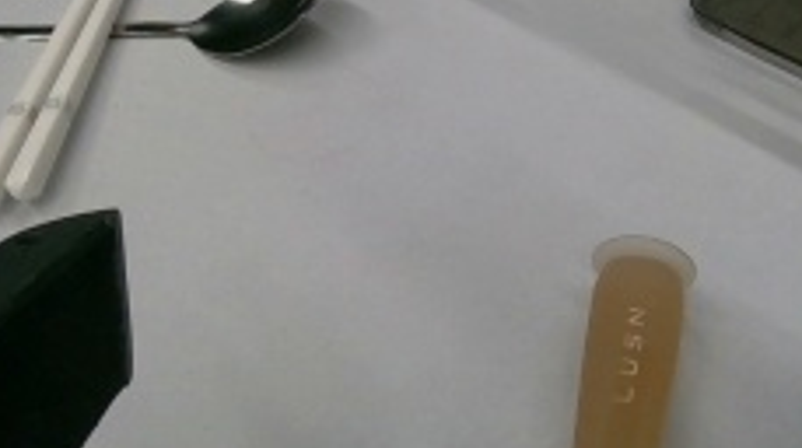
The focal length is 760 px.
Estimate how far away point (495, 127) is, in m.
0.202
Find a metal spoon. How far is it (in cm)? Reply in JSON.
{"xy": [253, 5], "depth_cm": 22.6}
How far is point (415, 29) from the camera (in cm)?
23.4
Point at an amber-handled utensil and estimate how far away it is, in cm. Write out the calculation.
Location: (625, 428)
Opposite edges: (575, 413), (665, 424)
Span in pixels = √((665 − 575)² + (424 − 413)²) = 91 px
Actual span ≈ 1.6 cm
Depth = focal length × actual span ÷ span in pixels = 760 × 1.6 ÷ 91 = 13.4 cm
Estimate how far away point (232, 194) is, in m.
0.195
